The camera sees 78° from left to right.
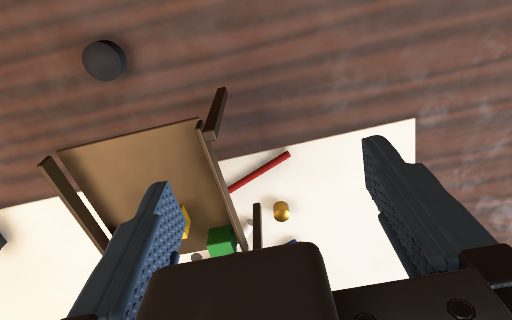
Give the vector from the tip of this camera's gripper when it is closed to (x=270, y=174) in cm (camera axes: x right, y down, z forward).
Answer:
(1.5, 0.9, 29.1)

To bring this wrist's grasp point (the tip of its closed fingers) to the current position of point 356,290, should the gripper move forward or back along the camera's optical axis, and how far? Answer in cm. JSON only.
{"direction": "back", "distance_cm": 9.0}

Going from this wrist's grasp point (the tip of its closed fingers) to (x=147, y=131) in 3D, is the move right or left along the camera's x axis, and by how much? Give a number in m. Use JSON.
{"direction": "left", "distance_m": 0.103}

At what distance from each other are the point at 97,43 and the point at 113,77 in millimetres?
39

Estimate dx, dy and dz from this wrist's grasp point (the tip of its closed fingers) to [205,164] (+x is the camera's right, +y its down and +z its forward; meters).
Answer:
(-0.054, -0.007, 0.142)

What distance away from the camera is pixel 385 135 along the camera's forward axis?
0.421 m

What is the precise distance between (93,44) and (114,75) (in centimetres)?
3.8

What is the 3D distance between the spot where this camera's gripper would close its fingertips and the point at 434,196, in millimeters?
77

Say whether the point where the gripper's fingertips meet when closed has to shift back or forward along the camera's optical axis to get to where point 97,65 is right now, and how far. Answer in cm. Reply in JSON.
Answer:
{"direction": "forward", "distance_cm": 19.5}

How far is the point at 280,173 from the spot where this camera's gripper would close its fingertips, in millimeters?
292

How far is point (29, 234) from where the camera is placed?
1.643 feet

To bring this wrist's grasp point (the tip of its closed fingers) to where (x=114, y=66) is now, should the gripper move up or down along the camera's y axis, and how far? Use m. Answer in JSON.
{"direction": "up", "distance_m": 0.118}

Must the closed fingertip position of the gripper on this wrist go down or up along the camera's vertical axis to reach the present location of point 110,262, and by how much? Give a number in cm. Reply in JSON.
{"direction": "down", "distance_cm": 2.5}

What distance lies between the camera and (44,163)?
10.81 inches

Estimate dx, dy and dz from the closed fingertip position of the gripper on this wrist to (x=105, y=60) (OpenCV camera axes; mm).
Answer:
(-174, -122, 192)

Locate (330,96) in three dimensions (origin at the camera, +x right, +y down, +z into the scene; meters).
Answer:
(0.095, -0.081, 0.398)

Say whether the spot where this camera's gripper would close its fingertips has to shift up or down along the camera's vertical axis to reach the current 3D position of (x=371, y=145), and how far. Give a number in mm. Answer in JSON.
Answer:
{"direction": "up", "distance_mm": 18}

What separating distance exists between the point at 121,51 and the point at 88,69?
4.2 centimetres

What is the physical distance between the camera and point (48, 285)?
0.559 meters

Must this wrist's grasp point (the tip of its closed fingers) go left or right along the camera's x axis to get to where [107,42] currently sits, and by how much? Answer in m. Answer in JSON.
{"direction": "left", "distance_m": 0.174}
